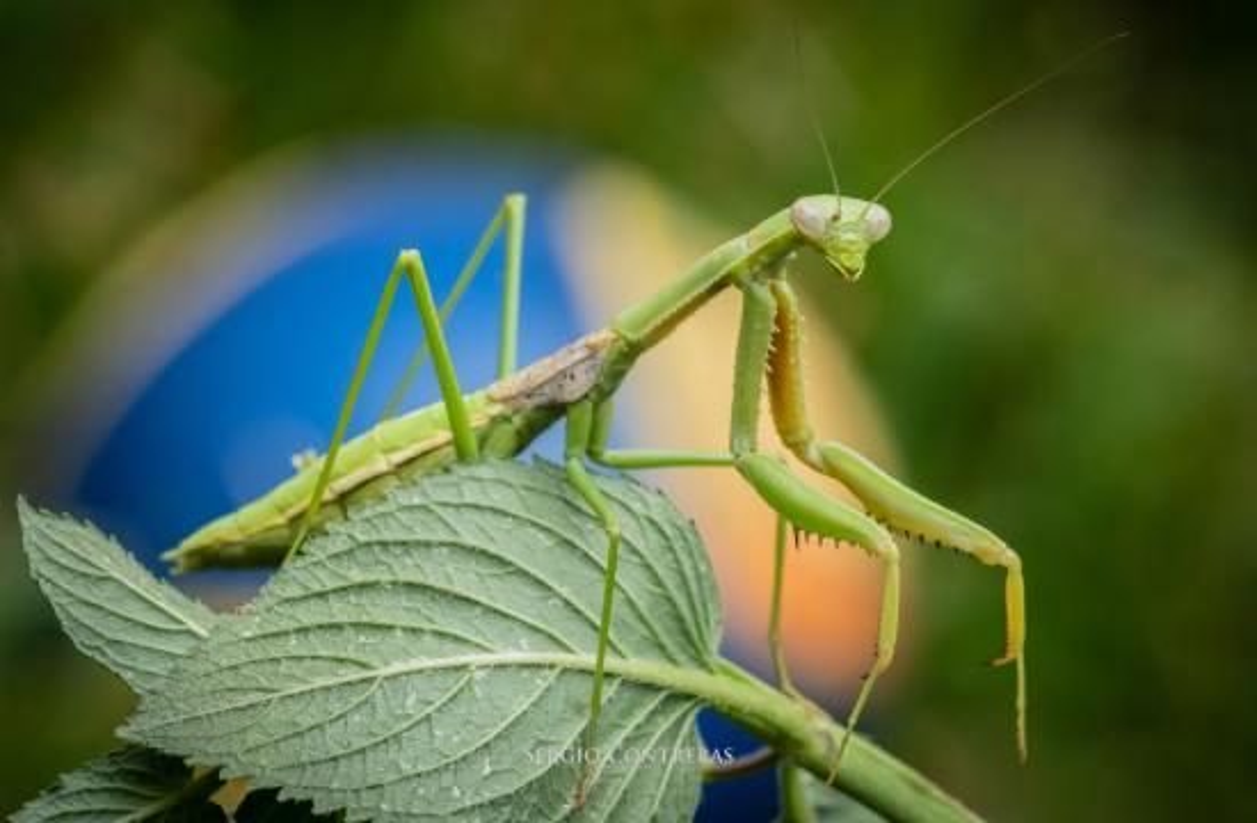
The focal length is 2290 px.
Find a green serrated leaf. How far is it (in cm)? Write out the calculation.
Location: (110, 600)
Endpoints: (19, 515), (179, 659)
Span in pixels = sqrt((179 - 19)^2 + (659 - 515)^2) = 215 px
Actual span ≈ 1.7 cm
Depth = focal length * actual span / span in pixels = 2290 * 1.7 / 215 = 18.1 cm
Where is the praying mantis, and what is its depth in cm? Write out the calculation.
Location: (590, 417)
Endpoints: (172, 554), (1002, 540)
Span in pixels = sqrt((1002 - 172)^2 + (554 - 540)^2) = 830 px
Actual span ≈ 8.3 cm
Depth = focal length * actual span / span in pixels = 2290 * 8.3 / 830 = 22.9 cm
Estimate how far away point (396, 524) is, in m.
0.185
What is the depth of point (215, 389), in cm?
34.3
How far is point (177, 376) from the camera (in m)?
0.350
